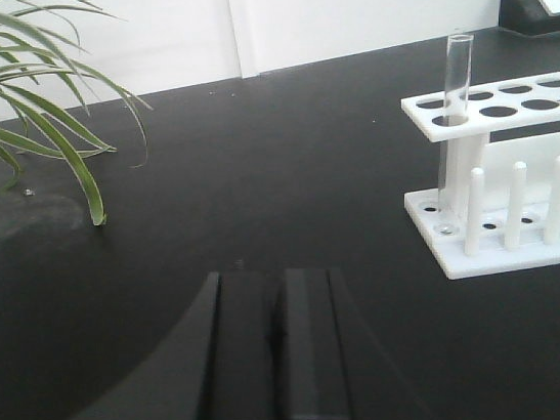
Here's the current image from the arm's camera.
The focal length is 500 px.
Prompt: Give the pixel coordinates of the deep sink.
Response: I can't see the deep sink here.

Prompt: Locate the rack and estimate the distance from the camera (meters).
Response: (549, 159), 0.35 m

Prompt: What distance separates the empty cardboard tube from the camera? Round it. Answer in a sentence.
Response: I don't see the empty cardboard tube anywhere in the frame.

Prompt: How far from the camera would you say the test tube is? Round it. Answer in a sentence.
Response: The test tube sits about 0.33 m away.

